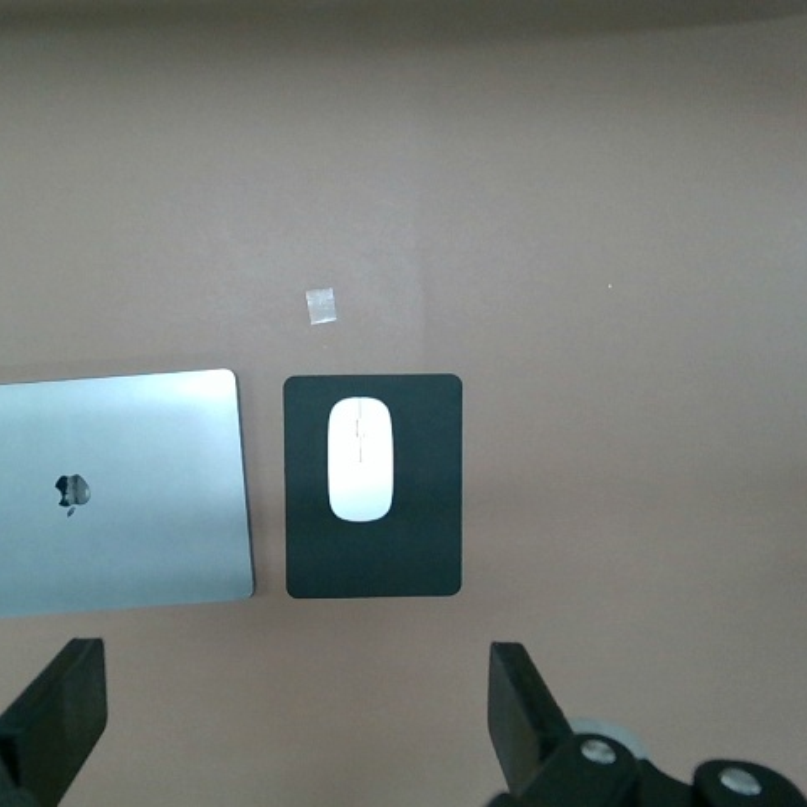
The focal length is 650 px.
(1) Looking at the wrist feed, should the fingers be moved up or down to point at the mouse?
Solution: up
(2) teleop check: sideways distance from claw to the mouse?
Solution: right 27 mm
(3) With 300 mm more along my pointing direction, would I still be short of the mouse?
Solution: yes
